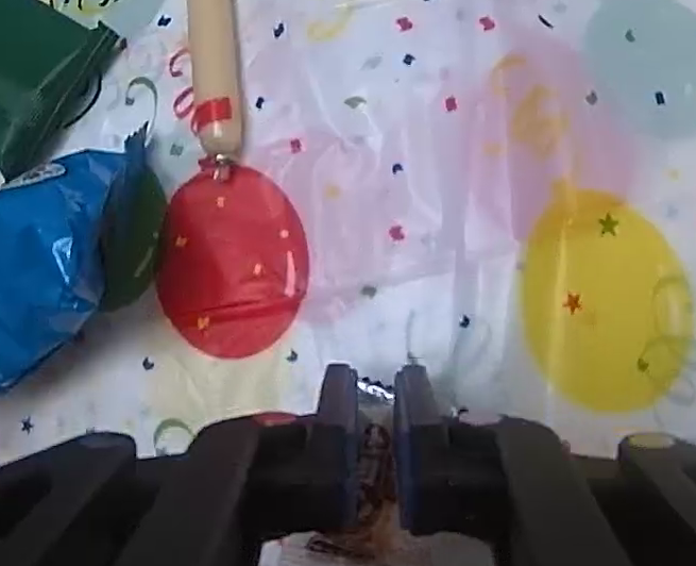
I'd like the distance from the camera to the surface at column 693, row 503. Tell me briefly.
0.075 metres or so.

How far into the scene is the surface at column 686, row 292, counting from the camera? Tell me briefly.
It's 0.167 metres away.

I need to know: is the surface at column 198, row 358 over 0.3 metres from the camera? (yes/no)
No

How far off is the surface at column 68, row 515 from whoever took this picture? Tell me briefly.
Looks like 0.075 metres.

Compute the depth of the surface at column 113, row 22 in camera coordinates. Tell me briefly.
That's 0.221 metres.

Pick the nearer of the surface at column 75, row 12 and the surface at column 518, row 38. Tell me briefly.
The surface at column 518, row 38, it seems.

